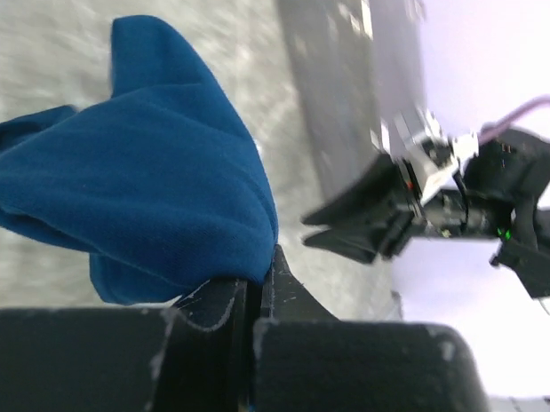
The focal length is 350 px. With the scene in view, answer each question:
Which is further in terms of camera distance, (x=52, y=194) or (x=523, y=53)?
(x=523, y=53)

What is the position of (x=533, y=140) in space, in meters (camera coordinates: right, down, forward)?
(0.233, -0.059, 0.309)

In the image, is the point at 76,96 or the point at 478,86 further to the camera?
the point at 478,86

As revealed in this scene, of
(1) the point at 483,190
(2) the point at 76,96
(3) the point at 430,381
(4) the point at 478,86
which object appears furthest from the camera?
(4) the point at 478,86

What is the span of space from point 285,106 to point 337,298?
355 millimetres

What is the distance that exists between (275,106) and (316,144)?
110 millimetres

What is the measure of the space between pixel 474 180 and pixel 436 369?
0.349 meters

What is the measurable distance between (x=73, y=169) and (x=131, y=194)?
0.096 ft

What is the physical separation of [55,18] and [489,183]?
0.404 meters

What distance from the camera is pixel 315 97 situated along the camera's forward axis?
554 mm

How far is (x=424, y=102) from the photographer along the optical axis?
0.690 metres

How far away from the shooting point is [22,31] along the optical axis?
10.56 inches

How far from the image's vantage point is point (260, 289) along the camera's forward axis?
9.4 centimetres

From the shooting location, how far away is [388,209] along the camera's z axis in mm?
329

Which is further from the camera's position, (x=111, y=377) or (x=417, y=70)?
(x=417, y=70)

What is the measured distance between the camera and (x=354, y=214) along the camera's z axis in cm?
37.9

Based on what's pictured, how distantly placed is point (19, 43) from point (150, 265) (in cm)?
26.1

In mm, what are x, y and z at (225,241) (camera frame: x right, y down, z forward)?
(-16, 12, 115)

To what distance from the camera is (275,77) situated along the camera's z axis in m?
0.484

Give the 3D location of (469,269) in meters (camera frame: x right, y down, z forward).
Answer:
(0.416, 0.136, 0.734)

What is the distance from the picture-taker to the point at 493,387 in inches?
30.86

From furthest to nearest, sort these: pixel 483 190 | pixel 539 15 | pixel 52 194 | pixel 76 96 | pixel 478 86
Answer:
1. pixel 478 86
2. pixel 539 15
3. pixel 483 190
4. pixel 76 96
5. pixel 52 194

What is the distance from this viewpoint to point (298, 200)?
0.537 metres
